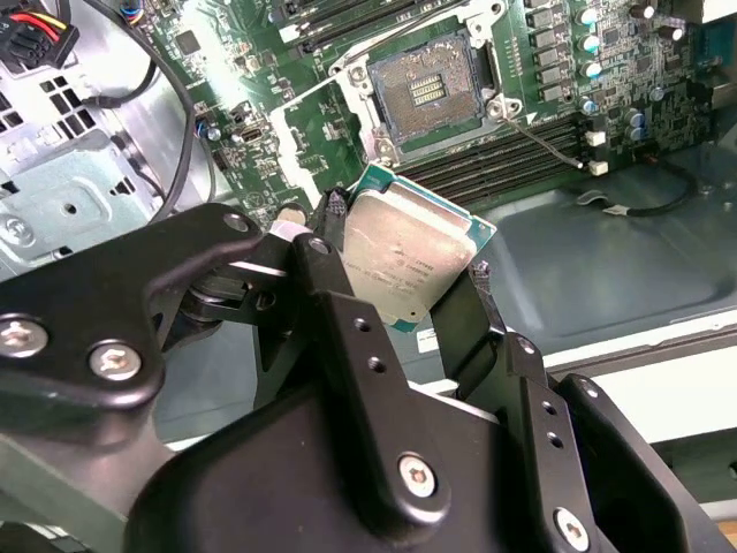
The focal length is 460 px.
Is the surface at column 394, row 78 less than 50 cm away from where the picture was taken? Yes.
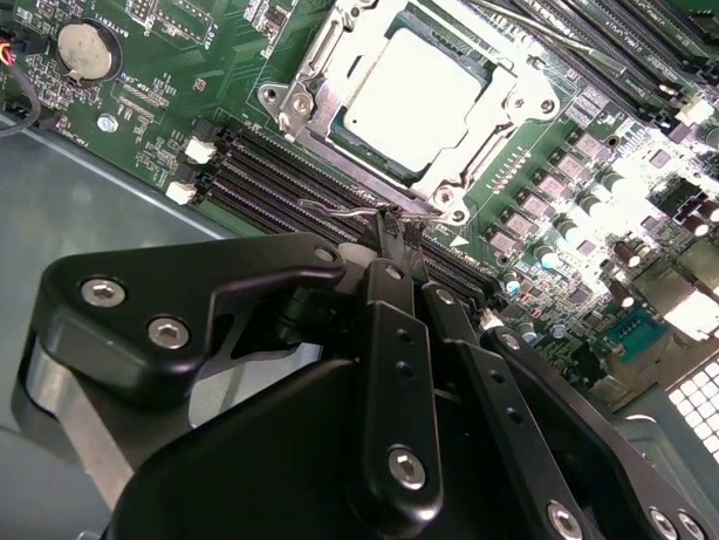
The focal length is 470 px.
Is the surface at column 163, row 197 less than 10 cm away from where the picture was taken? No.
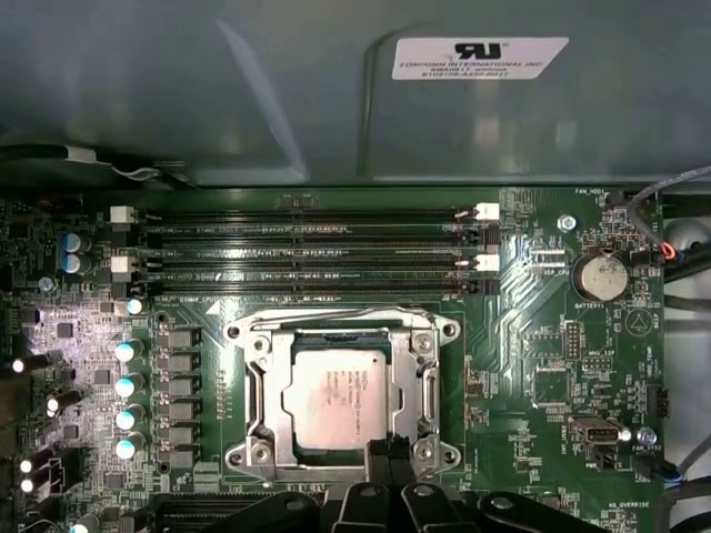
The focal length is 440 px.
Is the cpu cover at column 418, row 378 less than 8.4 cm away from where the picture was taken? No.
